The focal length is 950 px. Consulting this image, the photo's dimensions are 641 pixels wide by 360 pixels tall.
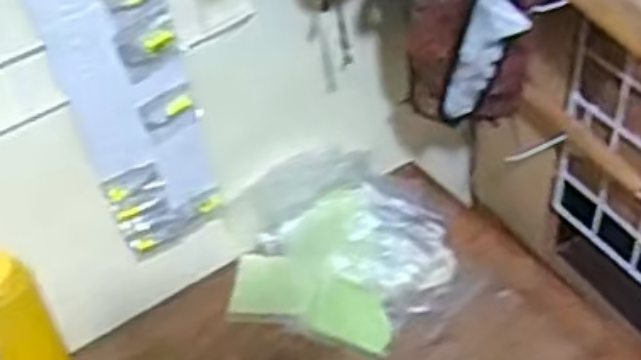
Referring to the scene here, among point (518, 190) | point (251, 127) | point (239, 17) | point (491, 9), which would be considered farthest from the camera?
point (518, 190)

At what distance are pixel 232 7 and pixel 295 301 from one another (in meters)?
0.298

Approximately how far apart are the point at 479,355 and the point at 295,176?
0.838ft

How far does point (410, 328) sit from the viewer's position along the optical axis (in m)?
0.936

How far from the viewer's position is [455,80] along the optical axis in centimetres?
80.6

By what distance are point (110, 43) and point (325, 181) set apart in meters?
0.291

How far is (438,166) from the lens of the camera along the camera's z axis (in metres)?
1.131

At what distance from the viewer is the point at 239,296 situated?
0.967 metres

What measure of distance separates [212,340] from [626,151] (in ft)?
1.442

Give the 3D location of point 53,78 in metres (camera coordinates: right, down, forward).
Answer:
(-0.208, -0.078, 0.754)

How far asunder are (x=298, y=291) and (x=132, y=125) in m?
0.254

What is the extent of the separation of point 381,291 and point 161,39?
334mm

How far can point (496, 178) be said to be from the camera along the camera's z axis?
1126 mm

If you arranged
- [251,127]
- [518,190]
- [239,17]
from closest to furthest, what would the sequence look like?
[239,17] → [251,127] → [518,190]

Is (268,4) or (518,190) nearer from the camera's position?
(268,4)

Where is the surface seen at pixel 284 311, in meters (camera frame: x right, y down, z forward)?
(-0.035, 0.133, 0.944)

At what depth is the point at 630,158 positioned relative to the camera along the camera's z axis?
88.9 centimetres

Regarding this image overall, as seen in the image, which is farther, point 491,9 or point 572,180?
point 572,180

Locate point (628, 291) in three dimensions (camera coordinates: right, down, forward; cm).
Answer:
(32.6, 11.8, 98.8)

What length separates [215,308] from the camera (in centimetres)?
96.1

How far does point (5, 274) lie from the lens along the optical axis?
0.784m

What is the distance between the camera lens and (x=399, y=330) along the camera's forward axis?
0.936m

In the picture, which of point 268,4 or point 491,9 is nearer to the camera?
point 491,9
